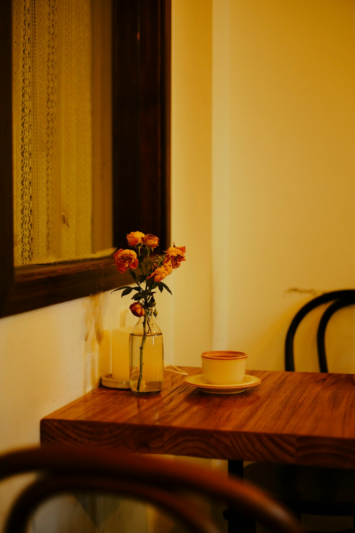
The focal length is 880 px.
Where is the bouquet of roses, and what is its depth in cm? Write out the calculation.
Pixel: (146, 269)
Edge pixels: (140, 315), (151, 233)
Size in the image = sqrt((151 - 140)**2 + (315 - 233)**2) = 83 px
Real size ~ 16.9 cm
Depth = focal length * real size / size in the image = 880 * 16.9 / 83 = 179.2 cm
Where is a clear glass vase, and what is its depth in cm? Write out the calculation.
Pixel: (146, 356)
Edge pixels: (146, 309), (146, 393)
Size in the image = 393 - 309 = 84 px
Real size ~ 16.9 cm
Depth = focal length * real size / size in the image = 880 * 16.9 / 84 = 177.0 cm
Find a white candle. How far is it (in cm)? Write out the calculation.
Pixel: (120, 354)
Edge pixels: (120, 328), (120, 380)
Size in the image = 380 - 328 = 52 px
Real size ~ 11.0 cm
Depth = focal length * real size / size in the image = 880 * 11.0 / 52 = 186.2 cm
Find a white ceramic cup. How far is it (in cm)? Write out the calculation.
Pixel: (224, 367)
Edge pixels: (202, 366), (245, 367)
Size in the image = sqrt((245 - 202)**2 + (367 - 366)**2) = 43 px
Real size ~ 8.6 cm
Depth = focal length * real size / size in the image = 880 * 8.6 / 43 = 176.0 cm
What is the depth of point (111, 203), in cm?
216.3
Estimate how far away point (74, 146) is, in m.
1.935
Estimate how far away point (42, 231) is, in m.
1.775
